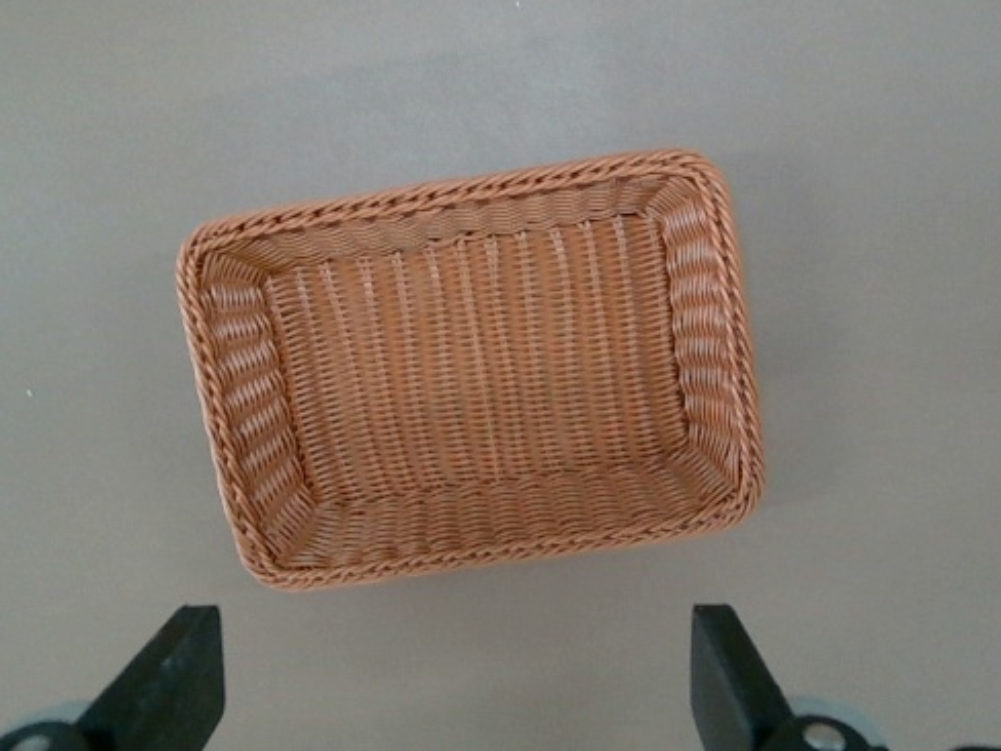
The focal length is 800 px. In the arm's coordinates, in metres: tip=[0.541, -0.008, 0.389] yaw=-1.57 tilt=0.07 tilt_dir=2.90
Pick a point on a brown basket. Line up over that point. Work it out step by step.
Brown basket: pixel (216, 376)
Going straight down, the gripper lands at: (504, 322)
Error right in the image ~ -0.181 m
Error up in the image ~ -0.022 m
Image right, in the arm's axes = (cos(yaw), sin(yaw)) = (cos(-1.57), sin(-1.57)) = (0.001, -1.000)
Image up, in the arm's axes = (-sin(yaw), cos(yaw)) = (1.000, 0.001)
Move = error right * image right + error up * image up = -0.181 * (0.001, -1.000) + (-0.022) * (1.000, 0.001) = (-0.022, 0.181) m
New position = tip + move = (0.541, -0.008) + (-0.022, 0.181) = (0.519, 0.173) m
Distance to move = sqrt((-0.022)**2 + 0.181**2) = 0.182 m
Already lined up (within 0.02 m)? 0.182 >= 0.02, so no
